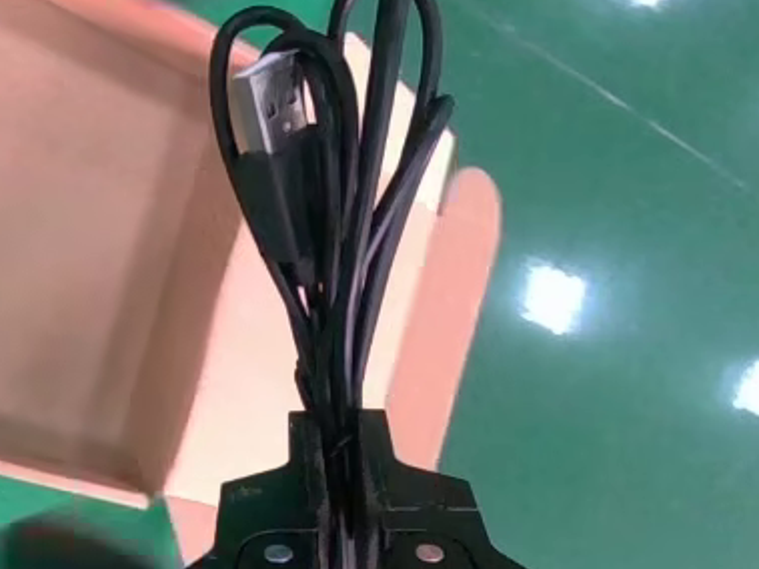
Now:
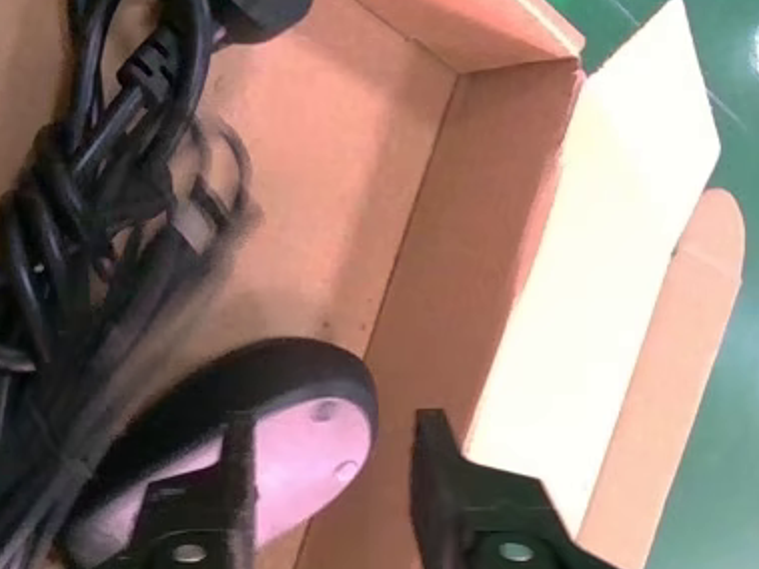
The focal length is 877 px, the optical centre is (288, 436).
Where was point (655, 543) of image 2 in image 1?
[459, 433]
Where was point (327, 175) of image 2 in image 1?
[130, 156]
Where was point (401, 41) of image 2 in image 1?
[177, 77]
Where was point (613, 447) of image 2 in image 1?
[399, 351]
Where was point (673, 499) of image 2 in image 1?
[471, 400]
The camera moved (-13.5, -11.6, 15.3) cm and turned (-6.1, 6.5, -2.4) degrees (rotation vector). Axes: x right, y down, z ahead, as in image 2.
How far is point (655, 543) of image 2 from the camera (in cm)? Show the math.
Match in image 1: (459, 433)
Lens distortion: small
With the camera's turn undone = (459, 433) rotated by (6.1, -6.5, 2.4) degrees = (360, 345)
Parallax in x = 360 − 655 = -295 px
Pixels from centre = 360 − 288 = 72 px
Depth = (focal length × move right − pixels from centre × move ahead) ÷ parallax = (877 × (-13.5) − 72 × 15.3) ÷ (-295) = (-11839.5 − 1101.6) ÷ (-295) = -12941.1 ÷ (-295) = 43.9 cm
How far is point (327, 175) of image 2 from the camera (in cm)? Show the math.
Match in image 1: (130, 156)
Lens distortion: small
With the camera's turn undone = (130, 156) rotated by (6.1, -6.5, 2.4) degrees = (30, 30)
Parallax in x = 30 − 327 = -297 px
Pixels from centre = 30 − 288 = -258 px
Depth = (focal length × move right − pixels from centre × move ahead) ÷ parallax = (877 × (-13.5) − (-258) × 15.3) ÷ (-297) = (-11839.5 − (-3947.4)) ÷ (-297) = -7892.1 ÷ (-297) = 26.6 cm
